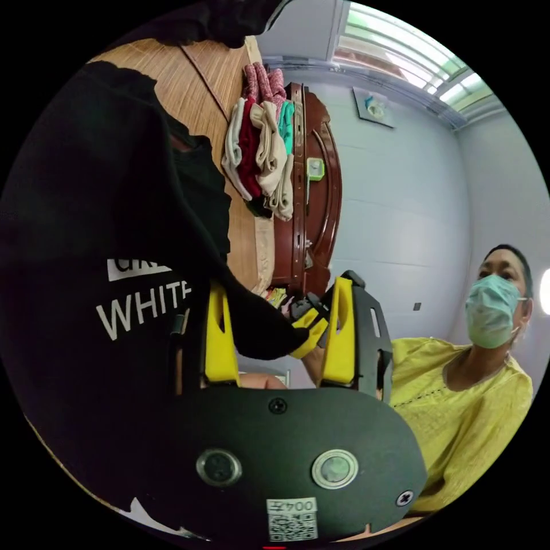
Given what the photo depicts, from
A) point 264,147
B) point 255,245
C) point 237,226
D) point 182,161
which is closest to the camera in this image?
point 182,161

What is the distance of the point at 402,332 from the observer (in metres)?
1.606

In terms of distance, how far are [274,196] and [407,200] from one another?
1538 mm

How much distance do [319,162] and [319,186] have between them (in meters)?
0.218

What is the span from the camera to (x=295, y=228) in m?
1.243

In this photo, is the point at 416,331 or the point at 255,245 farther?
the point at 416,331

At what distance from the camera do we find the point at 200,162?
0.961 ft

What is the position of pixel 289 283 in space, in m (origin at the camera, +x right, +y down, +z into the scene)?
(0.106, 0.023, 1.332)

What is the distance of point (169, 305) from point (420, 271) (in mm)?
2153

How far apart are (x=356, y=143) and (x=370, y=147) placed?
17.0 cm

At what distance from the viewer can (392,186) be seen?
123.7cm

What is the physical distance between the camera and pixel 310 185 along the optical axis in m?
1.288

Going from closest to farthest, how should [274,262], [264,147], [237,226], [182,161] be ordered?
[182,161]
[264,147]
[237,226]
[274,262]

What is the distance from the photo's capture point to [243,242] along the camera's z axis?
0.757 metres

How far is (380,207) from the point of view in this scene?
1.309 meters

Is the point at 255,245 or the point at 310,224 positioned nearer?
the point at 255,245

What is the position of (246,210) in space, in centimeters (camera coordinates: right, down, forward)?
(-15.5, -35.8, 77.8)

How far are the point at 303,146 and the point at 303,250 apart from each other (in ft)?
3.028

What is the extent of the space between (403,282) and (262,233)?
5.127 ft

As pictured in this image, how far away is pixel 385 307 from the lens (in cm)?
155.6

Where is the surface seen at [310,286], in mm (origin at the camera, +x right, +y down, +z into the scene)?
(317, 53, 1489)

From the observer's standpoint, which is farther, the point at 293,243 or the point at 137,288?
the point at 293,243

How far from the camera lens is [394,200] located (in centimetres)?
127.0
